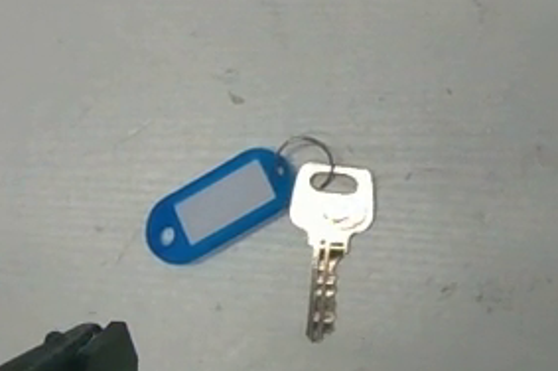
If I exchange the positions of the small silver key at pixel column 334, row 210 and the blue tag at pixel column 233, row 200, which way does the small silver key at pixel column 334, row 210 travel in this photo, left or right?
Left.

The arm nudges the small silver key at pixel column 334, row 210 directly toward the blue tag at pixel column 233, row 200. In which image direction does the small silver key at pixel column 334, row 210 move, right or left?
Left.

